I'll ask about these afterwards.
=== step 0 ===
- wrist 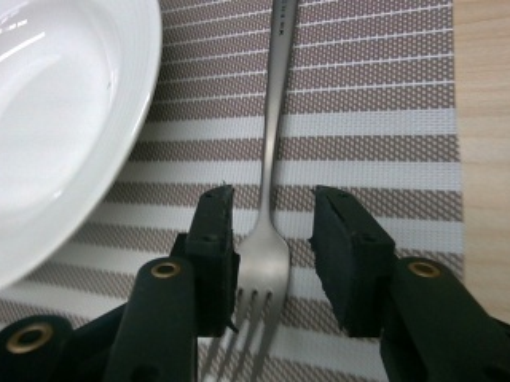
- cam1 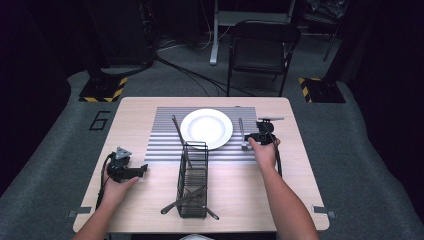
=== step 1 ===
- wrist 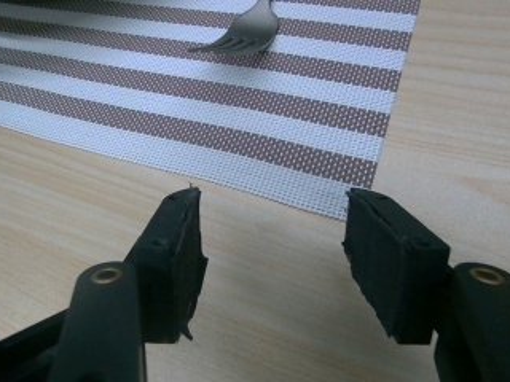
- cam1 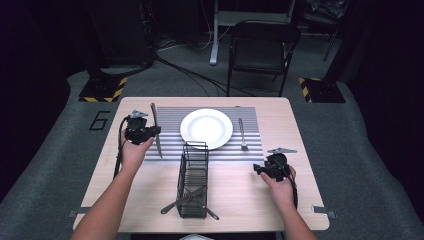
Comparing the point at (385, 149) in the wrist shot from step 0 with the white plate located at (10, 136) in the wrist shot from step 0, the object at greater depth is the white plate located at (10, 136) in the wrist shot from step 0.
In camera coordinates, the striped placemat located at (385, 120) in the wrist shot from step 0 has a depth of 0.145 m.
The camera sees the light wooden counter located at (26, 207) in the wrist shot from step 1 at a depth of 0.148 m.
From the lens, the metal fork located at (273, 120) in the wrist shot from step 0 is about 0.158 m away.
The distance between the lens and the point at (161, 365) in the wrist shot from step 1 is 0.114 m.
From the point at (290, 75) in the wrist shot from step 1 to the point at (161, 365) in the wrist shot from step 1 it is 0.127 m.
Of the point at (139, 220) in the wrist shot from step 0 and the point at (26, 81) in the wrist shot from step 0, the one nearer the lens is the point at (139, 220) in the wrist shot from step 0.
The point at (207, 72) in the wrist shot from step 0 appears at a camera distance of 0.183 m.
